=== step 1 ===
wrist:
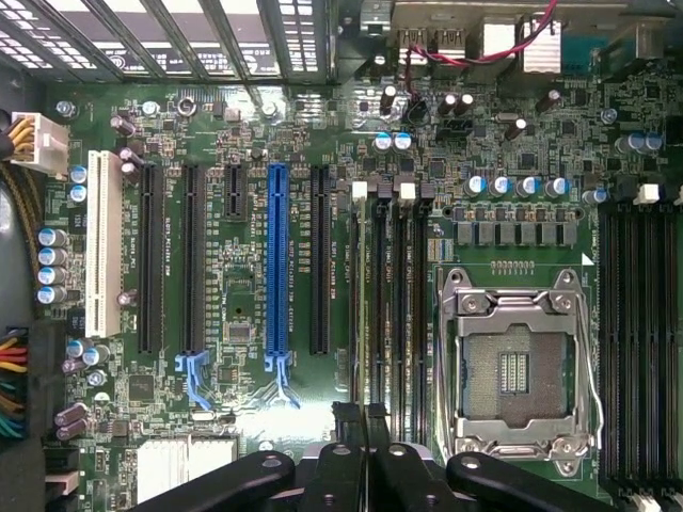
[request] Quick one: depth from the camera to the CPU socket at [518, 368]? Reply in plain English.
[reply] That's 20.5 centimetres.
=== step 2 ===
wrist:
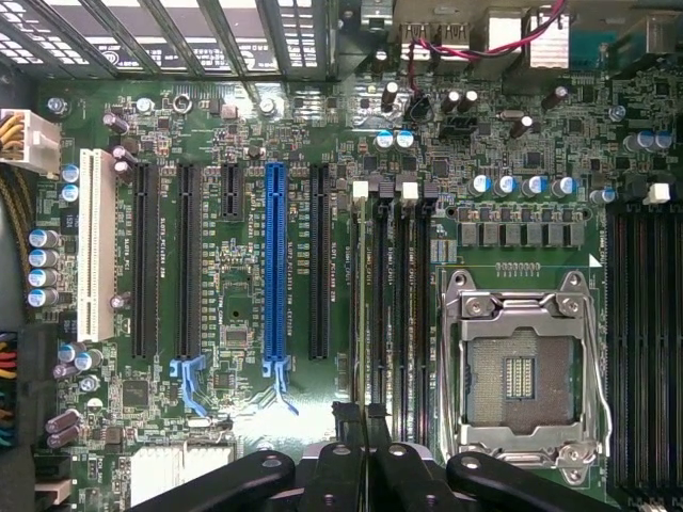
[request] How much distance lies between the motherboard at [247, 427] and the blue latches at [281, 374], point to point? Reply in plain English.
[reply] Around 3.3 centimetres.
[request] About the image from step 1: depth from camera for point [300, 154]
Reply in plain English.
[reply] It's 20.8 centimetres away.
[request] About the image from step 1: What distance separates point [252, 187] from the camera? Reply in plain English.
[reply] Point [252, 187] sits about 20.7 centimetres away.
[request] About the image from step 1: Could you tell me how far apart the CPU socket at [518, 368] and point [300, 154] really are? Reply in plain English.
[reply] About 15.0 centimetres.
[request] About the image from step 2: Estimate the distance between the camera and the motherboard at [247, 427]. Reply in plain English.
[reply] Close to 19.8 centimetres.
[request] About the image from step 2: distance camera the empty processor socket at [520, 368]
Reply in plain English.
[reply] The empty processor socket at [520, 368] sits about 19.9 centimetres away.
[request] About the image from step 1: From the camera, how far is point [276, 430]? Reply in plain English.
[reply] Estimated at 20.4 centimetres.
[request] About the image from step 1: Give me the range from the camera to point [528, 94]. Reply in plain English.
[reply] 20.5 centimetres.
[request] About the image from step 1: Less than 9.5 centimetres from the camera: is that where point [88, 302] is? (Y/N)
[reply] N
